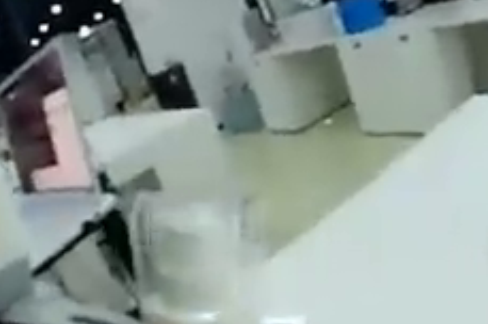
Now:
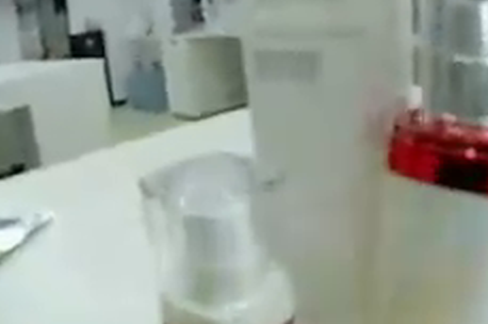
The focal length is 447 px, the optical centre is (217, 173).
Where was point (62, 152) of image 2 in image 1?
[186, 198]
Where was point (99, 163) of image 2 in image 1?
[306, 254]
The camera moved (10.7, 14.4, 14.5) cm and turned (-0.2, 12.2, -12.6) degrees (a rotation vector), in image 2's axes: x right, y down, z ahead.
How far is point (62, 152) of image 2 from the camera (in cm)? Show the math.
Same point in image 1: (186, 198)
Lens distortion: too large to triangulate
Depth ≈ 193.8 cm
